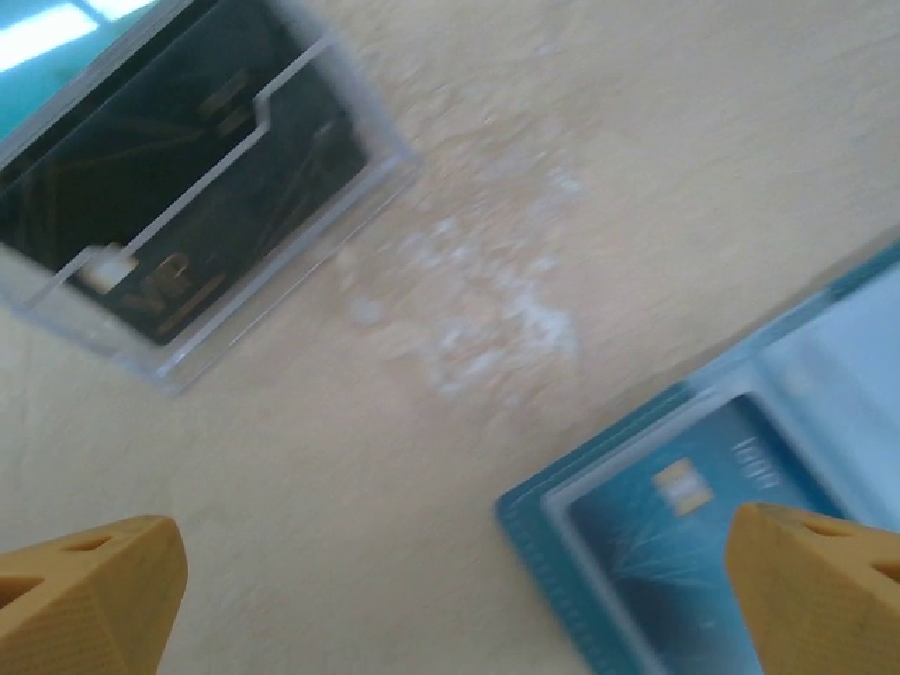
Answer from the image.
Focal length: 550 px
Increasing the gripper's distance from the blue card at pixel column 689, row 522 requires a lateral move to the left.
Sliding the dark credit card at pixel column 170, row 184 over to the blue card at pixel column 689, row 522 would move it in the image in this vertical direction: down.
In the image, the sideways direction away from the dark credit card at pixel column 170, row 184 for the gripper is right.
